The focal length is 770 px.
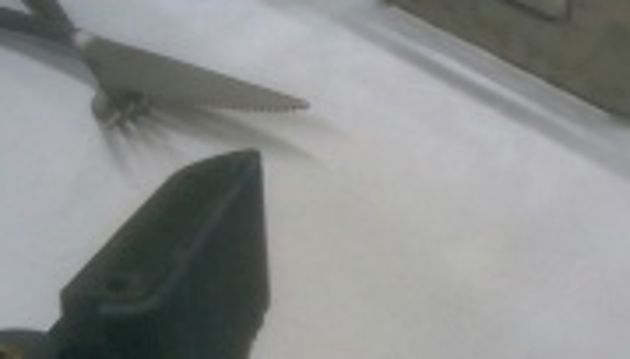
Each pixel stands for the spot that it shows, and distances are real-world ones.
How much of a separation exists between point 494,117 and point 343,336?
0.107 meters

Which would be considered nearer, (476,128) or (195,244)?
(195,244)

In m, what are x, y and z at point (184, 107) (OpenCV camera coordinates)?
(-0.051, -0.030, 0.322)

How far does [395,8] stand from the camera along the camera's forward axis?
13.65 inches

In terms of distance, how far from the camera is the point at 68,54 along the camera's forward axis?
366mm

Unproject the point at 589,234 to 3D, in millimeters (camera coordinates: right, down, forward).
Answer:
(88, 18, 235)

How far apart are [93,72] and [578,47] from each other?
0.680 feet

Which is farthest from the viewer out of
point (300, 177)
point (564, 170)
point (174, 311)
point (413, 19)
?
point (413, 19)

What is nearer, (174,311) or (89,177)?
(174,311)

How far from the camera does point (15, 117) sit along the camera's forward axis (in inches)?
13.21

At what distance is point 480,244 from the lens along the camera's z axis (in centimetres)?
24.2

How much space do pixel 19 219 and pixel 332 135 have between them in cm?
11.5

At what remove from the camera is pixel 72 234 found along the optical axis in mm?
279

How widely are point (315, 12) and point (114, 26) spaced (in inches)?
3.78

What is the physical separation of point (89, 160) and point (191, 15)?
99mm

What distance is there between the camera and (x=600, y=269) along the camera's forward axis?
0.225m

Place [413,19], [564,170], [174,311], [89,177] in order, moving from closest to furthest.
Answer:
1. [174,311]
2. [564,170]
3. [89,177]
4. [413,19]

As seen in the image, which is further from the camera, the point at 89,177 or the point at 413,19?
the point at 413,19

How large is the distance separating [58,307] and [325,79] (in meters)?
0.133

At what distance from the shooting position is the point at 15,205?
29.6 cm

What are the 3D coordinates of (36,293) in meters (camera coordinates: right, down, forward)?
(-0.087, 0.036, 0.262)

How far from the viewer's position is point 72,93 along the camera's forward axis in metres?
0.341

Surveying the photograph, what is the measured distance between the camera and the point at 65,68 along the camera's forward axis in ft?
1.168
